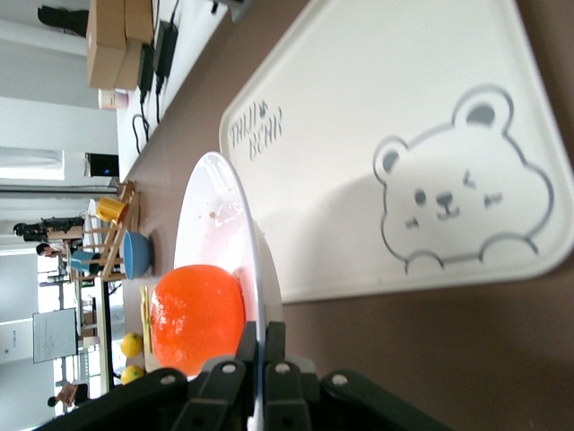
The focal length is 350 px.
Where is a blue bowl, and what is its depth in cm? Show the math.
Pixel: (138, 250)
Opposite edges: (138, 233), (138, 276)
Apparent size = 276 − 233 = 43 px
True size ≈ 11.4 cm
Distance from the camera = focal length × true size / apparent size = 350 × 11.4 / 43 = 92.8 cm
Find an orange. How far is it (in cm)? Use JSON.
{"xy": [198, 313], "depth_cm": 21.1}
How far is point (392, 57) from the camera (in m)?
0.259
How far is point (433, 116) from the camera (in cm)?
23.1
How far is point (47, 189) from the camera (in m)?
1.261
